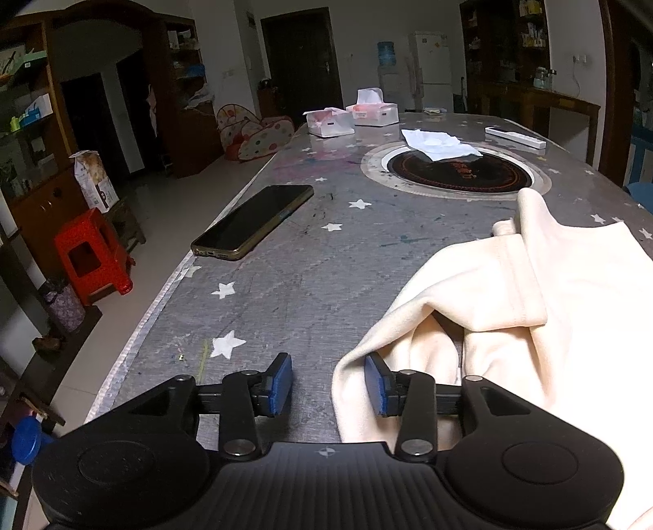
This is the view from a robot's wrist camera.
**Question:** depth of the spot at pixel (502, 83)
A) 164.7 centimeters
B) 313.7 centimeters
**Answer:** A

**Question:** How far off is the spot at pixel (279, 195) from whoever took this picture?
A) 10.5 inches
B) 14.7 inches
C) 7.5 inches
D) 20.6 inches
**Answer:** B

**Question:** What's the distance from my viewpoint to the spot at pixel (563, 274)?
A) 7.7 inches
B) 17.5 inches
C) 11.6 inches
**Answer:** A

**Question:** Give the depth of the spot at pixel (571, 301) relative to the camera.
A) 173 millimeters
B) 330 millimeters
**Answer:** A

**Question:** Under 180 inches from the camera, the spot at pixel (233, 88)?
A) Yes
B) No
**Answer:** A

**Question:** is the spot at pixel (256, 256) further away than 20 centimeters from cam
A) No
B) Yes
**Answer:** B

